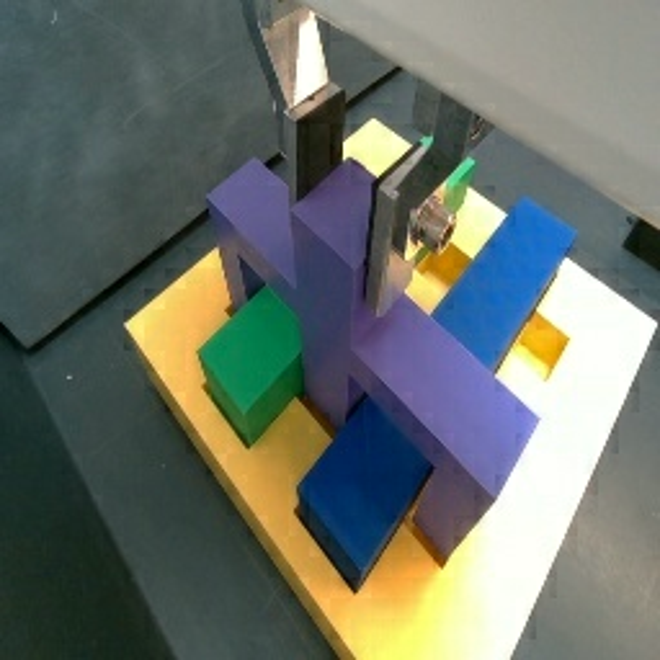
viewer distance to point (650, 305)	0.323 metres
lens-to-point (553, 174) distance	0.396 metres
depth excess of point (493, 284) over point (362, 447)	0.045 metres
